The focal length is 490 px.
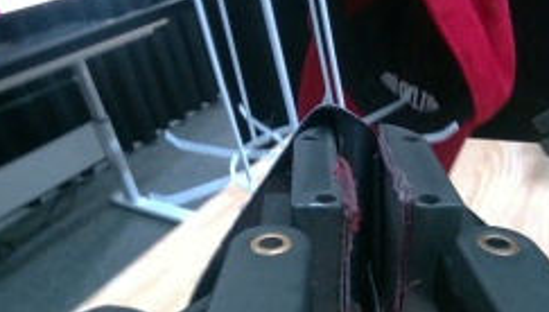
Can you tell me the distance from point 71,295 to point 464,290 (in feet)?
5.826

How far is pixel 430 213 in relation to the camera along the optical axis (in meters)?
0.078

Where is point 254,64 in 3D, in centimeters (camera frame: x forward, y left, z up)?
(179.4, 7.1, 33.3)

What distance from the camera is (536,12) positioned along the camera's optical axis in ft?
4.131

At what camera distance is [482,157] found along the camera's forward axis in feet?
2.231

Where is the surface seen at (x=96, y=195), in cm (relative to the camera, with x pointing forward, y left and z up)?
(227.0, 79.8, -17.8)

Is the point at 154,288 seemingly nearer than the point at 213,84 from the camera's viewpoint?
Yes

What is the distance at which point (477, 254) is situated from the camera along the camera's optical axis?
7.0 cm

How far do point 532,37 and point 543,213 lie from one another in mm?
938

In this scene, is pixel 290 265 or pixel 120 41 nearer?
pixel 290 265

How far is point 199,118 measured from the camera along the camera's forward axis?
2905 mm

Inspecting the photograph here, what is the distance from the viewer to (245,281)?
0.065m

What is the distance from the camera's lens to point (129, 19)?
139.7 centimetres

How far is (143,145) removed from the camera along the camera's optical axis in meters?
2.697

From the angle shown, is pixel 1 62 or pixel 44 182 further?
pixel 44 182

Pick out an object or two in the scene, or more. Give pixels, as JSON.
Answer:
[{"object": "dark cloth", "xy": [380, 220]}]

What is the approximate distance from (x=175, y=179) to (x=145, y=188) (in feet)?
0.433

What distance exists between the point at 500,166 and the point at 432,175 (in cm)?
62.4
